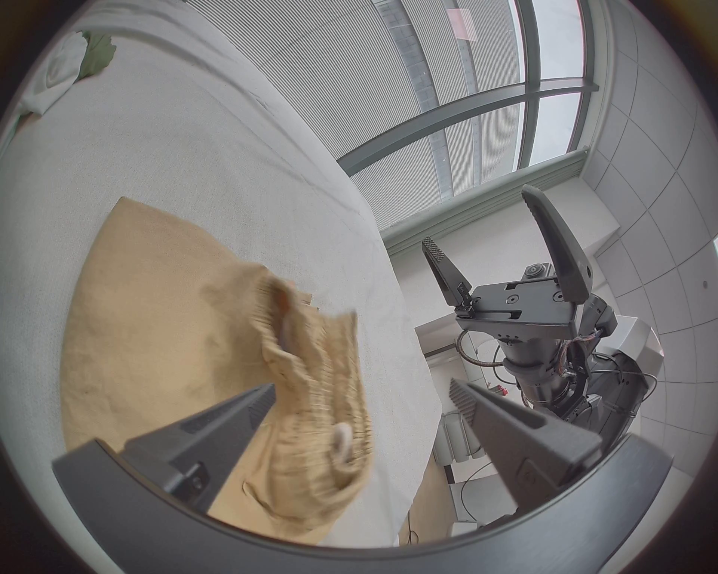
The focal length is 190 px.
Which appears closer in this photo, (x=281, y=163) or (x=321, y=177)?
(x=281, y=163)

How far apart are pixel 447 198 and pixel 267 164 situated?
165.1 centimetres

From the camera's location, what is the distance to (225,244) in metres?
0.18

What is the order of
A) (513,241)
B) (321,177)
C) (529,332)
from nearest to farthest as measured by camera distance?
(529,332), (321,177), (513,241)

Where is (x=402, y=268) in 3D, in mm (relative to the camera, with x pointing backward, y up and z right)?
(-1969, 198, 460)

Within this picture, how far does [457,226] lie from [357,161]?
3.922 feet

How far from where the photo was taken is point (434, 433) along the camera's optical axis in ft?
1.91

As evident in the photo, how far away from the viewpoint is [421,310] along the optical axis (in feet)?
5.98

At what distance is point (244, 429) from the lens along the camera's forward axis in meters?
0.06

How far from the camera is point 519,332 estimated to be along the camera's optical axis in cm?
11.5

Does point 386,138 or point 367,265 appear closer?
point 367,265

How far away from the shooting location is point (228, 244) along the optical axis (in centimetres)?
18.0

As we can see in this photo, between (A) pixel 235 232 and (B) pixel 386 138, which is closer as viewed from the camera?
(A) pixel 235 232

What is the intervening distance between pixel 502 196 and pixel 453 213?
531mm

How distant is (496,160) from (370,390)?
1.92m

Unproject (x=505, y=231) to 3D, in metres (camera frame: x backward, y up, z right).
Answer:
(-1.591, 0.551, 1.456)

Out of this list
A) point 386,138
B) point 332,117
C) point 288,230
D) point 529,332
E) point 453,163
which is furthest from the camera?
point 453,163

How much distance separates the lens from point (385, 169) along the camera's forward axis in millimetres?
1203

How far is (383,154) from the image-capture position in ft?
3.55

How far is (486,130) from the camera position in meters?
0.99

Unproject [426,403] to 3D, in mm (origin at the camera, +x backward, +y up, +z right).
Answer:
(-630, -429, 252)

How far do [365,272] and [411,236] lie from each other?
52.75 inches

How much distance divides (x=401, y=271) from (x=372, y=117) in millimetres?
1396
